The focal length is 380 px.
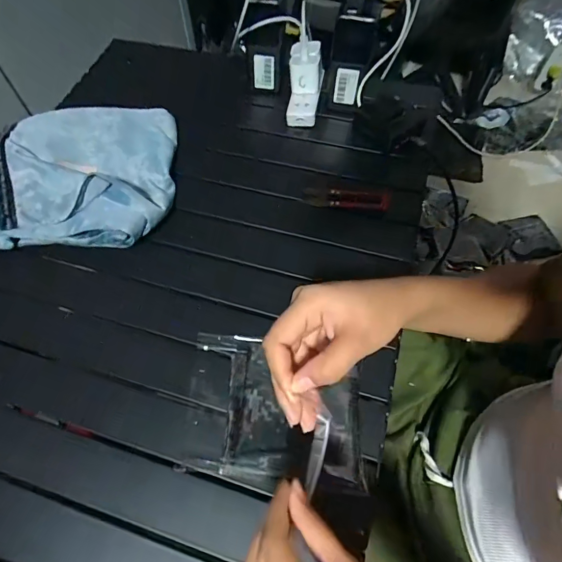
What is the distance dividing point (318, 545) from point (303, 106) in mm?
542

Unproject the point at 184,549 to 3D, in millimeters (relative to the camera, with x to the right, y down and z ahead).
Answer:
(-85, 235, 315)

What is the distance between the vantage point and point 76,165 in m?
0.514

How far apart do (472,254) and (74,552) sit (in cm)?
95.8

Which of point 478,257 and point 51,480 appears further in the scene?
point 478,257

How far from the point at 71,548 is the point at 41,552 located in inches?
1.07

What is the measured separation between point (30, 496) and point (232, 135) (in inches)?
20.40

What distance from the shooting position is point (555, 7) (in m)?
1.182

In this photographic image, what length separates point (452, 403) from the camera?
46.4cm

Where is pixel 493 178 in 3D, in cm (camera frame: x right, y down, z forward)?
(60.4, -28.9, 112.9)

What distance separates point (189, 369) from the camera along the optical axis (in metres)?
0.397

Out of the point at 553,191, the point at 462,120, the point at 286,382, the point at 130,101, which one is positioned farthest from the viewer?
the point at 462,120

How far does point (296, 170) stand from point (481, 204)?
753 mm

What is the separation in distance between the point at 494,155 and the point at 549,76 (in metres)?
0.312

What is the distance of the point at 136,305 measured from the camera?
441 millimetres

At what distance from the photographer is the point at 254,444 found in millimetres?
339

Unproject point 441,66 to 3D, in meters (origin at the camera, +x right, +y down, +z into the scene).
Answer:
(0.496, -0.670, 1.246)

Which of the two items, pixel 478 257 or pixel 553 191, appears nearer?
pixel 478 257

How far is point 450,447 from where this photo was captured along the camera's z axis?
0.399m

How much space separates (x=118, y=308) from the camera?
1.444 ft

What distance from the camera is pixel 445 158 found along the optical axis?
111.1cm

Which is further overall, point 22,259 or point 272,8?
point 272,8

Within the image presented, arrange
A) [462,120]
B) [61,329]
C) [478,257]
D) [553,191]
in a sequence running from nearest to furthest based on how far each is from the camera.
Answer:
[61,329] < [478,257] < [553,191] < [462,120]
